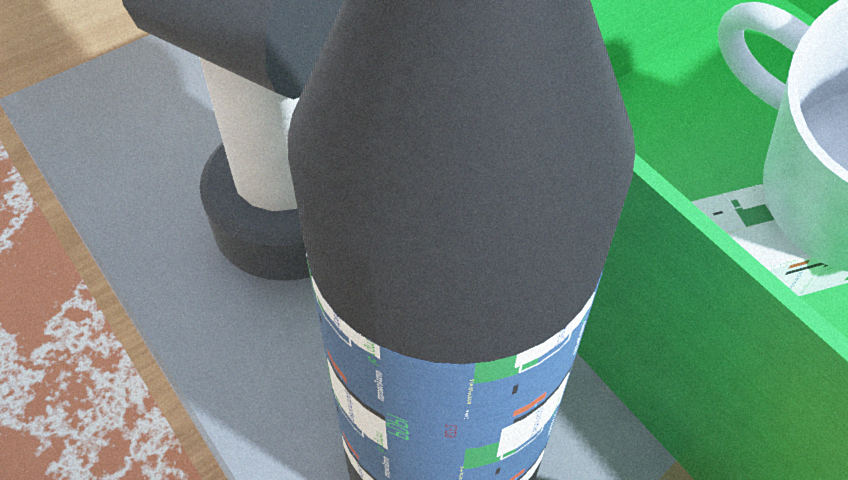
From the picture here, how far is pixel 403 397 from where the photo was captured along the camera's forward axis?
212mm

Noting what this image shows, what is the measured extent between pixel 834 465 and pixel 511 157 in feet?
0.556

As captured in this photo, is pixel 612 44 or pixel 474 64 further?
pixel 612 44

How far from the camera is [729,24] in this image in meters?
0.324

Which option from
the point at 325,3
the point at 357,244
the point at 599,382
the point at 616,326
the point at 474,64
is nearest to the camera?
the point at 474,64

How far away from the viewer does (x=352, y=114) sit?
0.155 meters

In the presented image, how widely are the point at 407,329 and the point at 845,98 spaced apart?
10.45 inches

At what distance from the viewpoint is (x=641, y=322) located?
30.6cm

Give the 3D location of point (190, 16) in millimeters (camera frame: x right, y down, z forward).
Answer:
(-76, -73, 276)

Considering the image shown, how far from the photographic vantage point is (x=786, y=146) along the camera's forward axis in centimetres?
30.1

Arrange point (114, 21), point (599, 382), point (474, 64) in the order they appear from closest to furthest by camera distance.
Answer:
point (474, 64)
point (599, 382)
point (114, 21)

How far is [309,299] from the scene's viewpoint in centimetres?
37.8

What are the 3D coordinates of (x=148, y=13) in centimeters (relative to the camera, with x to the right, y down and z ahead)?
(-9.3, -7.7, 28.5)

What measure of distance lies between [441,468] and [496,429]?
2.8cm

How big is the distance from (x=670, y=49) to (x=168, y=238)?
28.8cm

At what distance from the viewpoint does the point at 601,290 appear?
12.54 inches

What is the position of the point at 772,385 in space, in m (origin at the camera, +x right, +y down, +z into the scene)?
(0.107, 0.045, 0.259)

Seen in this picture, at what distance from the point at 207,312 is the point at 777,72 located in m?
0.325

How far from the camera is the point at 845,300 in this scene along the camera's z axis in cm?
37.5

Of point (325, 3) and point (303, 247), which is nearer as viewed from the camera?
point (325, 3)

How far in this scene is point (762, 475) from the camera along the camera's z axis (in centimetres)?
28.8

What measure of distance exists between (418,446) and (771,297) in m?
0.109

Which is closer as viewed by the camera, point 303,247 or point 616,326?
point 616,326
